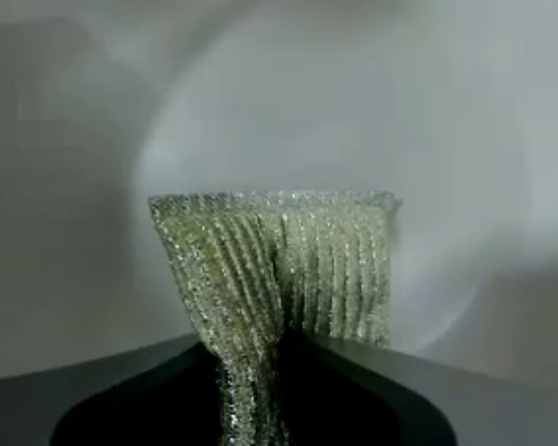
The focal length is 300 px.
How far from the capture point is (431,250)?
0.404 ft

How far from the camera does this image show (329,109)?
0.125 meters

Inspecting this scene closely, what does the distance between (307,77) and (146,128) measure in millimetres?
79

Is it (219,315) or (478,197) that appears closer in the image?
(219,315)

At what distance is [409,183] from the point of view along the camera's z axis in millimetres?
122

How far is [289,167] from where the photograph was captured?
12.6cm

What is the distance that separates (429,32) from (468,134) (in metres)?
0.052

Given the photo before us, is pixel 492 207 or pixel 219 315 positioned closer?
pixel 219 315

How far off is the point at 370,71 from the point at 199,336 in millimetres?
131

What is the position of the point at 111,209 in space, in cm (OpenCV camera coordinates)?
(-7.7, -0.5, 12.5)

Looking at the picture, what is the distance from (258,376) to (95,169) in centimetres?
11.4

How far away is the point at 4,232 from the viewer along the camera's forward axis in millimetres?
119

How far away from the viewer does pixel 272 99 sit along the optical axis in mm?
127

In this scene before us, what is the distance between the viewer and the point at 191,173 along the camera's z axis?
0.127 m

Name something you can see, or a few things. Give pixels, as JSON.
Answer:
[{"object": "green-gold mesh scrubber", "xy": [283, 272]}]

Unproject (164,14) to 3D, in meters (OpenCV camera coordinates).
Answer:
(-0.055, -0.098, 0.115)

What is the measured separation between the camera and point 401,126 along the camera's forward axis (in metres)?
0.122
